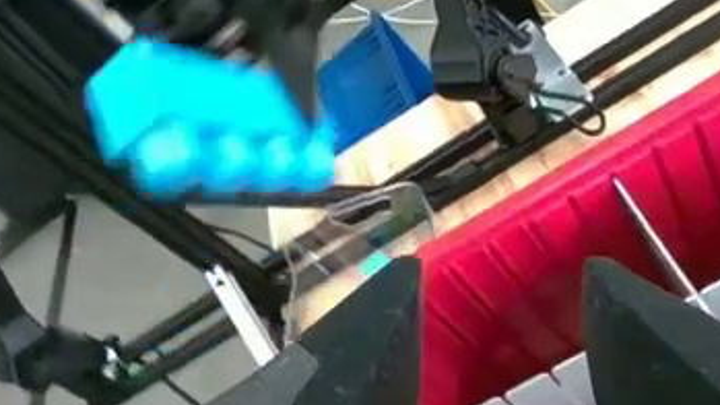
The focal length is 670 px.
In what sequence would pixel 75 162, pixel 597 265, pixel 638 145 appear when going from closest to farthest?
pixel 597 265
pixel 638 145
pixel 75 162

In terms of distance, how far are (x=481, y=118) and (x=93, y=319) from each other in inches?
75.87

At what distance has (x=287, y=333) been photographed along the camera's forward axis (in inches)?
31.43

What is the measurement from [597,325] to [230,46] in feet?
1.067

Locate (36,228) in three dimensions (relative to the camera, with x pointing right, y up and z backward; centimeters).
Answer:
(-134.8, -10.3, -300.2)

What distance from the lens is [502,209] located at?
45.0 cm

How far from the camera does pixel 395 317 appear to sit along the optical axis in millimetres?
83

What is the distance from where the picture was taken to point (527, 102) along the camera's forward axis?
27.70 inches

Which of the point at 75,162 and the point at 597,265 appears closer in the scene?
the point at 597,265

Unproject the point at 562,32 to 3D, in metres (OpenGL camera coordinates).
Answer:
(0.263, 0.221, -0.835)

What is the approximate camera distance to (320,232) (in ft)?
2.759

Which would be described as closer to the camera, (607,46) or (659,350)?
(659,350)

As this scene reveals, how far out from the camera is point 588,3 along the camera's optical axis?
2.761ft

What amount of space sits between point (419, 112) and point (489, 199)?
20.5 cm

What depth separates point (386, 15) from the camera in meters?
2.308

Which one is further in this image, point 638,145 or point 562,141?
point 562,141

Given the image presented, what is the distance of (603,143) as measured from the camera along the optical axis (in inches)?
16.94

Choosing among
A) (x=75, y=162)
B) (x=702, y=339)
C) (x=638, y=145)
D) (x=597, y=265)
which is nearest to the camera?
(x=702, y=339)

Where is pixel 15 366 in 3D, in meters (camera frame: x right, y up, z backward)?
(-0.361, -0.173, -0.765)

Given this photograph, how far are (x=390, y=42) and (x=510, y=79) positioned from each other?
0.809m

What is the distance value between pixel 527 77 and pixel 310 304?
0.364 meters

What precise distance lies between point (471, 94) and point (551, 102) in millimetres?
114

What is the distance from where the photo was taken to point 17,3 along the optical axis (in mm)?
2613
